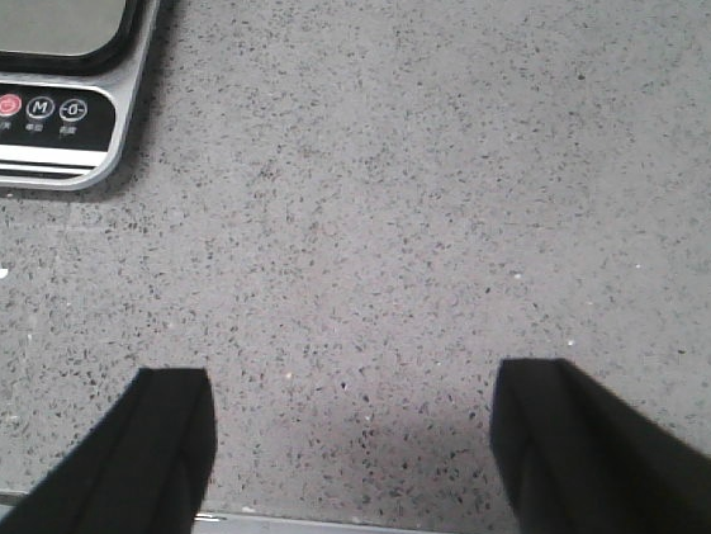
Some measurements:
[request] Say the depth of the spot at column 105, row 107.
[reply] About 27.5 centimetres
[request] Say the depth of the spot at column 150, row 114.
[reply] About 30.1 centimetres
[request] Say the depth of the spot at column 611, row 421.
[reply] About 8.6 centimetres
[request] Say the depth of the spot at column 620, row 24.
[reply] About 34.3 centimetres
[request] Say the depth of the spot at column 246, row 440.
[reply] About 24.3 centimetres
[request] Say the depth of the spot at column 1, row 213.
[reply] About 27.5 centimetres
